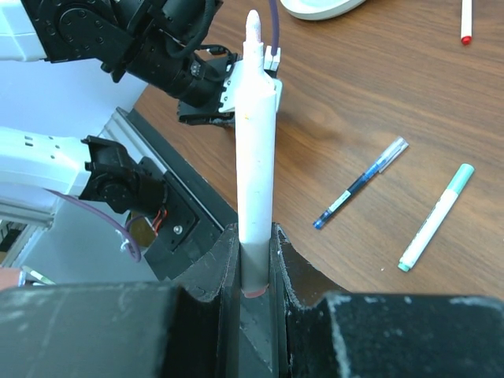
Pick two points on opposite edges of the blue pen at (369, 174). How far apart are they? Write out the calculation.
Physical size ≈ 14.1 cm
Endpoints: (316, 228), (404, 140)
Size in the image = √((404 − 316)² + (228 − 140)²) = 124 px
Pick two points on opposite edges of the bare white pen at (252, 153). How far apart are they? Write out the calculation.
Physical size ≈ 1.3 cm
Endpoints: (236, 153), (274, 153)
Size in the image = 274 − 236 = 38 px
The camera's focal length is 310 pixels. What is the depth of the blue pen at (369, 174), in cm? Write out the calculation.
Depth = focal length × physical size / size in the image = 310 × 14.1 / 124 = 35.2 cm
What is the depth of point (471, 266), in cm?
28.7
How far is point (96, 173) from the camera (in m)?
0.396
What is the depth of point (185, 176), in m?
0.526
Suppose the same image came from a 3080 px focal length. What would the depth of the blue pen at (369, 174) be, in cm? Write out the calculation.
Depth = focal length × physical size / size in the image = 3080 × 14.1 / 124 = 350.2 cm
